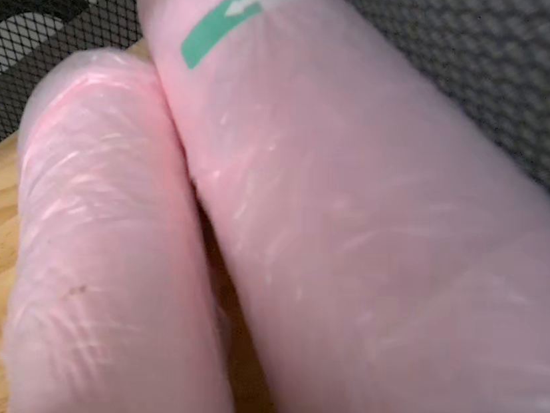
(1) By how much does the camera's distance to the spot at <51, 100> exceed its distance to the spot at <380, 215>? Use millimetres. Answer in a sentence.
Solution: Relative to the spot at <380, 215>, the spot at <51, 100> is further back by 32 millimetres.
(2) What is the distance between the camera and the pink roll at <116, 270>? Use millimetres. Answer in a sentence.
Solution: From the viewpoint of this photo, the pink roll at <116, 270> is 80 millimetres away.
(3) How far does the camera sit from the spot at <278, 174>? Use millimetres. Answer in a sentence.
Solution: Along the camera's viewing axis, the spot at <278, 174> is 85 millimetres out.
(4) Which has the larger distance to the camera, the spot at <242, 118> or the spot at <90, 384>? Answer in a sentence.
Solution: Of the spot at <242, 118> and the spot at <90, 384>, the one with the larger depth is the spot at <242, 118>.
